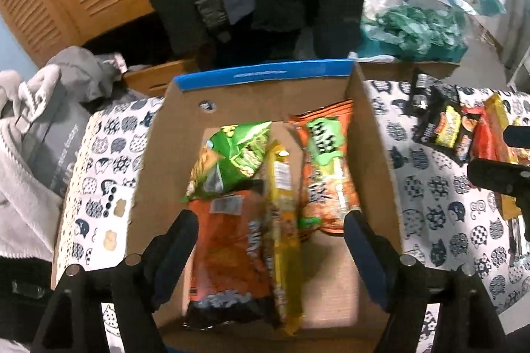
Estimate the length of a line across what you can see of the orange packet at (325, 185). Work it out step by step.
Physical size ≈ 14.7 cm
Edges: (320, 108), (329, 233)
Size in the image = √((329 − 320)² + (233 − 108)²) = 125 px
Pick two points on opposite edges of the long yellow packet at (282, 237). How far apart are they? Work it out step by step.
Physical size ≈ 3.6 cm
Edges: (263, 239), (298, 236)
Size in the image = √((298 − 263)² + (239 − 236)²) = 35 px
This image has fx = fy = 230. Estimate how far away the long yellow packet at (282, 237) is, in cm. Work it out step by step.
Depth = focal length × physical size / size in the image = 230 × 3.6 / 35 = 23.7 cm
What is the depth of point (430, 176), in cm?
27.0
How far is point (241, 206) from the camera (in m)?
0.24
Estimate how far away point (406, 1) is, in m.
0.47
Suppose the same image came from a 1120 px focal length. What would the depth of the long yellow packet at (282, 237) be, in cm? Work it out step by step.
Depth = focal length × physical size / size in the image = 1120 × 3.6 / 35 = 115.2 cm
